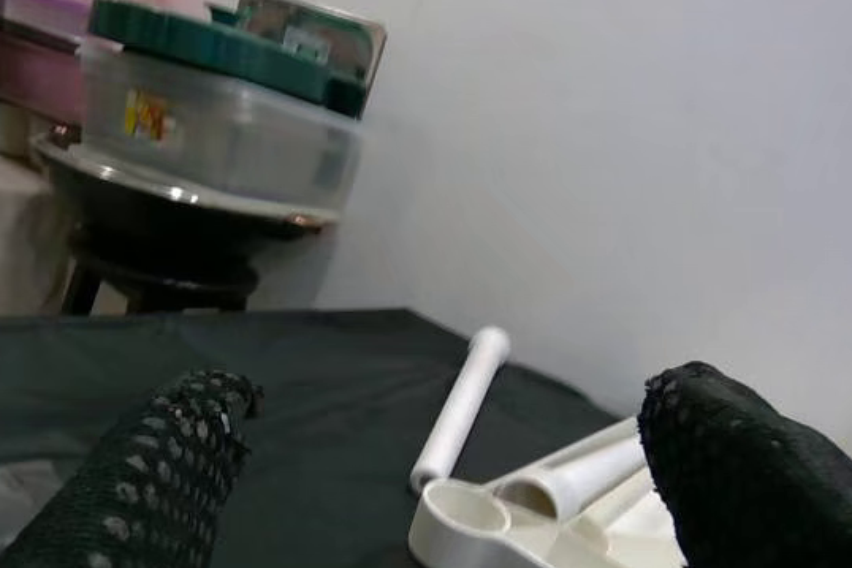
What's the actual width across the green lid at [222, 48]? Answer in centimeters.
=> Approx. 5.3 cm
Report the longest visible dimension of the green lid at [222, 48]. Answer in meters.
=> Approx. 0.356 m
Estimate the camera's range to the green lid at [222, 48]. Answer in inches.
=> Approx. 28.8 in
